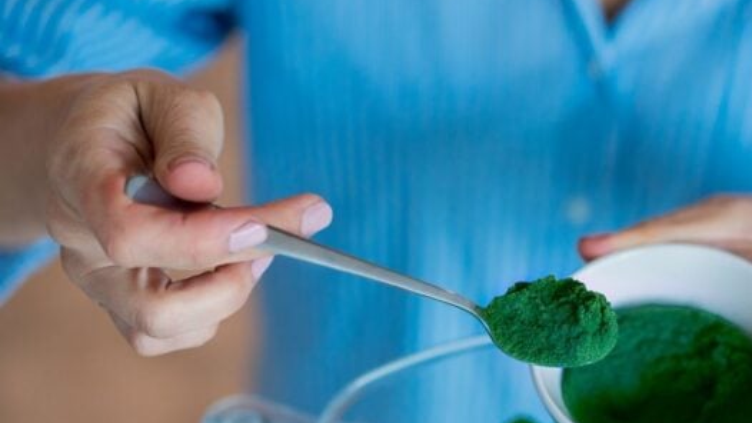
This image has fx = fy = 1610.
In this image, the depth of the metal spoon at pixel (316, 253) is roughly 49.2 cm.
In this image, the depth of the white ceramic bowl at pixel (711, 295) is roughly 56.7 cm.
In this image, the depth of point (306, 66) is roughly 69.1 cm.
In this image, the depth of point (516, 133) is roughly 68.2 cm.
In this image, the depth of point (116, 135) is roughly 51.7 cm.
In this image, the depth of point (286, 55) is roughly 69.3 cm.
